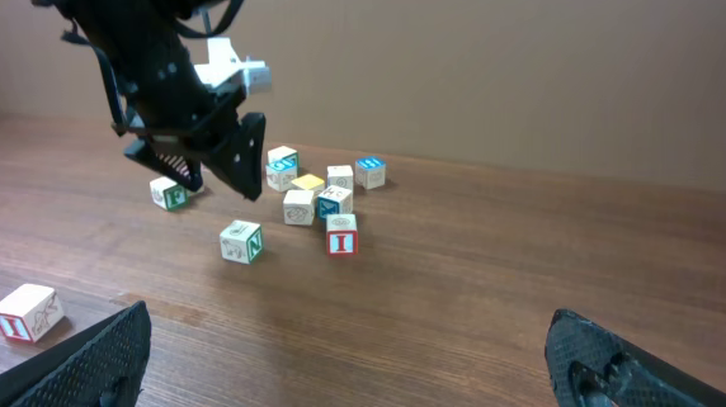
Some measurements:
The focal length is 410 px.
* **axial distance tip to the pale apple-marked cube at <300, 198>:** 33.5 centimeters
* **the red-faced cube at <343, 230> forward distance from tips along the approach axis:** 27.3 centimeters
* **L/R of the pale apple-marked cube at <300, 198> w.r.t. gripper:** left
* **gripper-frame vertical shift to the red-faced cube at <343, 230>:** 14.3 centimeters down
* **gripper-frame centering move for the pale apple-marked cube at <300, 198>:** 5.6 centimeters left, then 14.0 centimeters down
